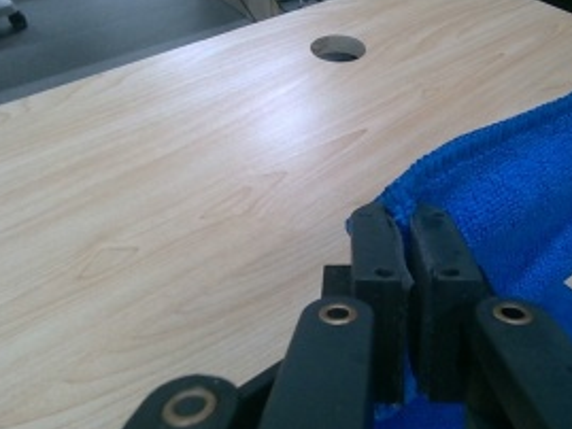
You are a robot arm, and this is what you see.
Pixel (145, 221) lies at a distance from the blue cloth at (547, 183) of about 22 cm.
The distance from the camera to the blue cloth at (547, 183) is 12 cm.
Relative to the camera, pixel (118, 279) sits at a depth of 25 cm.
